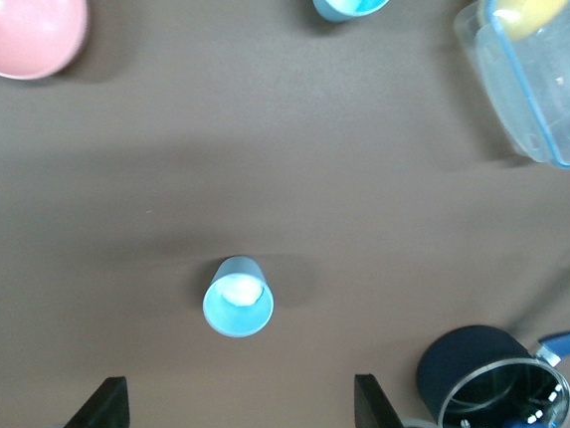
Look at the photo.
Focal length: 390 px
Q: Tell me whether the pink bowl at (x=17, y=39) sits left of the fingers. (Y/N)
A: Y
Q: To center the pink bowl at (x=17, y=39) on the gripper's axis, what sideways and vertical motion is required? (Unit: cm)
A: Left: 24 cm; up: 24 cm
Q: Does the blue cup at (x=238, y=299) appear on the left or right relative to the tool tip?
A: Left
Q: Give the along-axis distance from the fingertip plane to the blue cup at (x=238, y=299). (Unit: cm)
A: About 32 cm
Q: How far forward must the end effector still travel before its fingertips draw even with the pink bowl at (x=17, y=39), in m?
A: About 0.26 m
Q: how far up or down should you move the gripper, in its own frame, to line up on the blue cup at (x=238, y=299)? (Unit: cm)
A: Down: 5 cm
